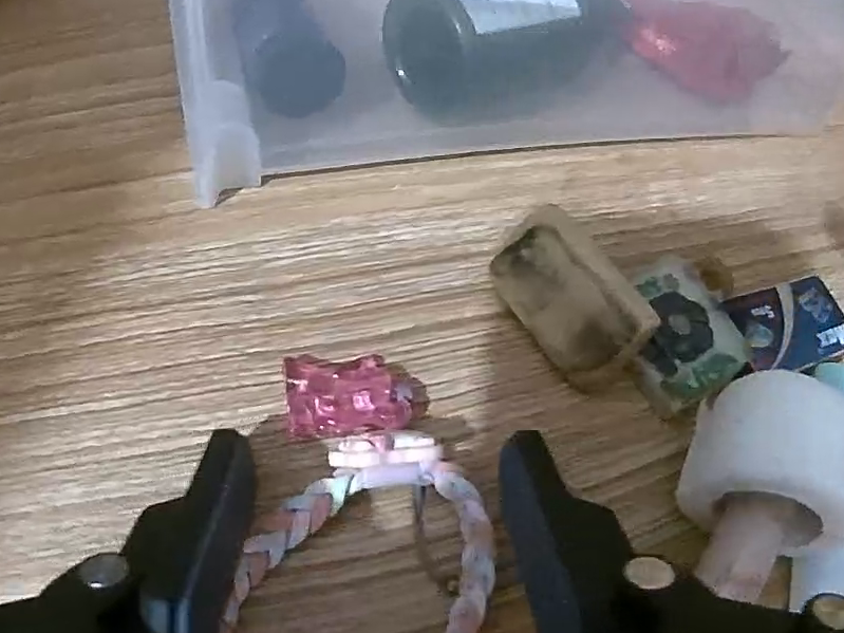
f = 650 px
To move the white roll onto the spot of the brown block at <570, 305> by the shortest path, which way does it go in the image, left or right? Left.
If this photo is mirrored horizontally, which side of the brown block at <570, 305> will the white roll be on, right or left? Left.
